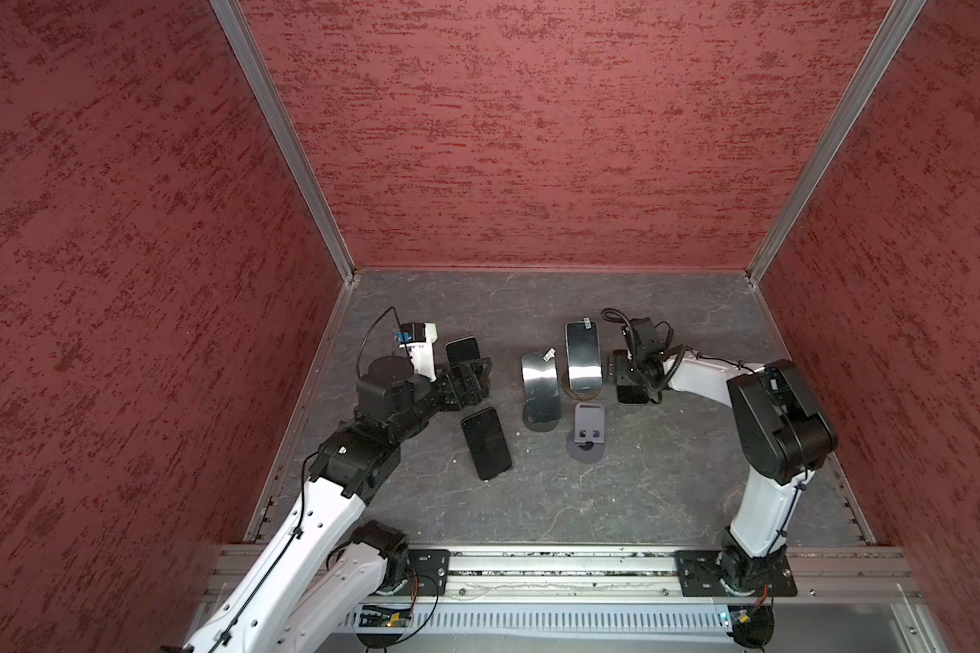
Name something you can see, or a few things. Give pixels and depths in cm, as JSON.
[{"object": "black phone", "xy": [459, 353], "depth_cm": 91.2}, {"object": "reflective phone on centre stand", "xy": [542, 412], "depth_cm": 88.5}, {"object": "aluminium front rail", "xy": [472, 571], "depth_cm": 77.0}, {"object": "dark round centre stand", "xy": [542, 427], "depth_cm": 92.4}, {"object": "white slotted cable duct", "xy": [391, 622], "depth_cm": 72.8}]
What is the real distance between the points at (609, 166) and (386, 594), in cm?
96.1
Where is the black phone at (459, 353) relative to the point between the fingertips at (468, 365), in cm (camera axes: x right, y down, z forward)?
-4.5, -0.5, 17.1
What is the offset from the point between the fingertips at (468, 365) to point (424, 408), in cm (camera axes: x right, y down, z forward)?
-4.4, 4.5, -12.8
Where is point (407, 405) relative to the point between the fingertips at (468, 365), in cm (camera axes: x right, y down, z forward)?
-5.3, 3.0, -17.7
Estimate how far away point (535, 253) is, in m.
1.222
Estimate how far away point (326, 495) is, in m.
0.486
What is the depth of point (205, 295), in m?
0.724
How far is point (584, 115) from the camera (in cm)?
90.4
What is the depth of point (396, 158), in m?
0.989
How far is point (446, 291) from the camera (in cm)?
119.1
